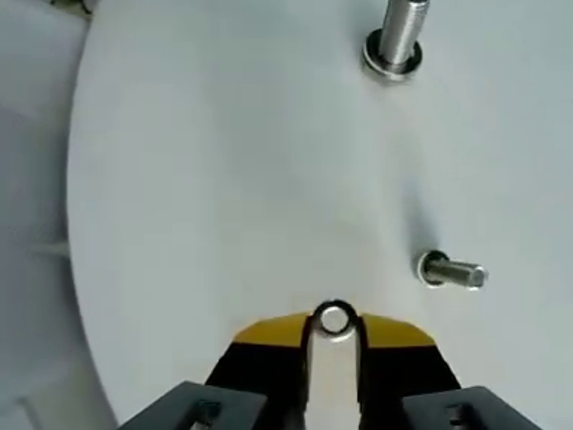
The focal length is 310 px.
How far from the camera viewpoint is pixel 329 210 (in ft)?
0.532

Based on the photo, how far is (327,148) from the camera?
166mm

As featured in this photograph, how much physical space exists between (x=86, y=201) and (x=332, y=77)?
18.9 cm

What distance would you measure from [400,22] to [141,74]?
7.09 inches

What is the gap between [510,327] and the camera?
13.8cm

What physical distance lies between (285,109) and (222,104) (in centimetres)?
4.1

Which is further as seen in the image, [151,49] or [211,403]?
[151,49]

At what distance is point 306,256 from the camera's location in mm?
161

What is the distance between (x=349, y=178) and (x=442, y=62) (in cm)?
10.1

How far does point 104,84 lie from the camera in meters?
0.198

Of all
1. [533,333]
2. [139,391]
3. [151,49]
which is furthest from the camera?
[151,49]

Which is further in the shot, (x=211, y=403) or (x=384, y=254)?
(x=384, y=254)

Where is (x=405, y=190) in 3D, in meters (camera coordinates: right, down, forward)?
(0.064, -0.013, 0.157)

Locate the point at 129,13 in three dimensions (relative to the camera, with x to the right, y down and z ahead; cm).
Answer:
(-14.9, -17.3, 20.6)

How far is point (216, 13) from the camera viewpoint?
190mm

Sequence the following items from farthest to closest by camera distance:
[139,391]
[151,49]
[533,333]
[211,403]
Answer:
1. [151,49]
2. [139,391]
3. [533,333]
4. [211,403]

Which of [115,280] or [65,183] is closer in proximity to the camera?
[115,280]

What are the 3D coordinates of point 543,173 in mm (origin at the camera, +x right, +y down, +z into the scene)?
(162, -23, 144)

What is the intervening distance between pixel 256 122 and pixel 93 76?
0.531ft

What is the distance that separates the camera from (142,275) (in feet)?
0.571

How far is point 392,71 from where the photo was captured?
0.149 meters

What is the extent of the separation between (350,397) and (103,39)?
12.97 inches

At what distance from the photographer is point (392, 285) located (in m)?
0.153
